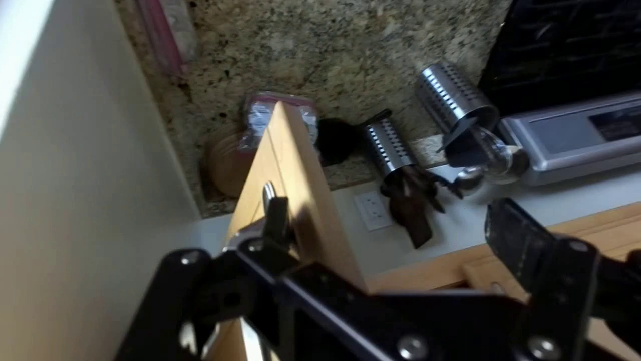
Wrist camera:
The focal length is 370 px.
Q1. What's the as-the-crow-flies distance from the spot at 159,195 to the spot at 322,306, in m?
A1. 0.533 m.

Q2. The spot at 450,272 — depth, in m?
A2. 0.491 m.

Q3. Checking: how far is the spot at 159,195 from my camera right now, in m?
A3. 0.555 m.

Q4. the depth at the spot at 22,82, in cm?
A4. 24.5 cm.

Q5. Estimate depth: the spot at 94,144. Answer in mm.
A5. 347 mm.

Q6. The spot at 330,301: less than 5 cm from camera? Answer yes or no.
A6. No.

